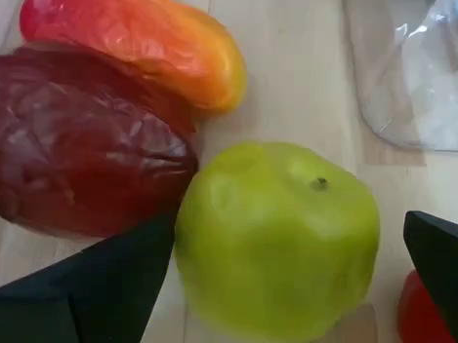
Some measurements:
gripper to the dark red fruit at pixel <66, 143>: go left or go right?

left

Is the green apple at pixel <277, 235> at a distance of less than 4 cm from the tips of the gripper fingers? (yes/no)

yes

